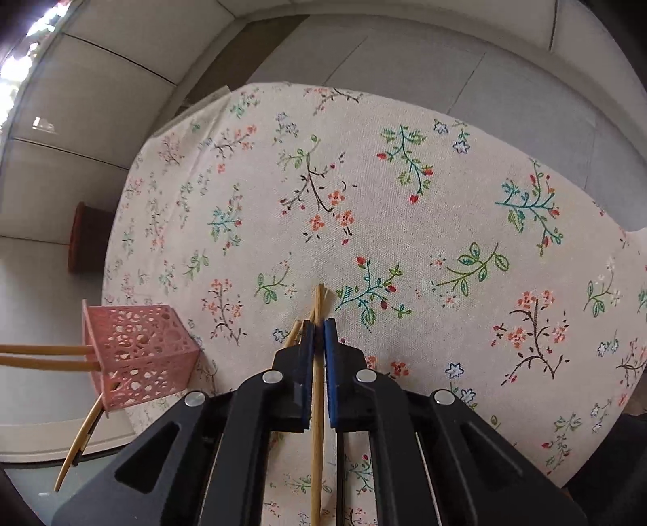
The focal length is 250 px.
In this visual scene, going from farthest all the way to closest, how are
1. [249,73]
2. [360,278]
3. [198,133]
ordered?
[249,73] > [198,133] > [360,278]

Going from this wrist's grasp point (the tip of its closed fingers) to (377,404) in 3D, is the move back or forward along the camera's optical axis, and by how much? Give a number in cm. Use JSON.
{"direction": "back", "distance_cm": 6.2}

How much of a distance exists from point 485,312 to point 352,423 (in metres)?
0.092

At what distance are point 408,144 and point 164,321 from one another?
0.253 metres

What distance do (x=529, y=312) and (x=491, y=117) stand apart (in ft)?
1.394

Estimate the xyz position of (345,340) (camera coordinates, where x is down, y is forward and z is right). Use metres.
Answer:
(0.044, 0.144, 0.016)

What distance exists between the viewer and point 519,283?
101 mm

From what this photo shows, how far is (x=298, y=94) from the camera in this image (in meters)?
0.174

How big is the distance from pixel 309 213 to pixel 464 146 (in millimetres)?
109

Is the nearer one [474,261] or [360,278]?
[474,261]

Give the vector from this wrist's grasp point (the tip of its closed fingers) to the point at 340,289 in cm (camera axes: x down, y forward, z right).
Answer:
(-2.3, 1.9, 1.2)

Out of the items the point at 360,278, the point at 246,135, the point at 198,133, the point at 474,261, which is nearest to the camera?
the point at 474,261

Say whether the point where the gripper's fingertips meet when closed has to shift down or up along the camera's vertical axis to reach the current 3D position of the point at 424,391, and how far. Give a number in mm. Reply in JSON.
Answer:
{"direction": "down", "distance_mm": 34}

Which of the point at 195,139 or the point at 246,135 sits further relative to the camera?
the point at 195,139

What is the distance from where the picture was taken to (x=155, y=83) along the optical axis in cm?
61.5

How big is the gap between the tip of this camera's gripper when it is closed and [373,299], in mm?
36

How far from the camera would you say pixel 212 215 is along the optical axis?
206 mm

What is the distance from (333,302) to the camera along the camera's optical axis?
14.9cm

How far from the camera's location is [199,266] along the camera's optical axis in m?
0.210

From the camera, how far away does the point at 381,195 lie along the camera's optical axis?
140mm

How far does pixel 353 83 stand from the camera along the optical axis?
1.455 ft

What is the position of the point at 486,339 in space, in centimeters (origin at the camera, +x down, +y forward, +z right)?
(3.8, 10.8, 9.0)

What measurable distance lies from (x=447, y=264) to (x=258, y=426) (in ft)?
0.380

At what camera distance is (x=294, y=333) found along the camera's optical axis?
15.6 centimetres

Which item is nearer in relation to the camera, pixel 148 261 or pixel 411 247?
pixel 411 247

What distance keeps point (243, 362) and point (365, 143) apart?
0.182m

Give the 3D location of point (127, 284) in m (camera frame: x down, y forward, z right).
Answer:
(0.024, 0.284, -0.278)
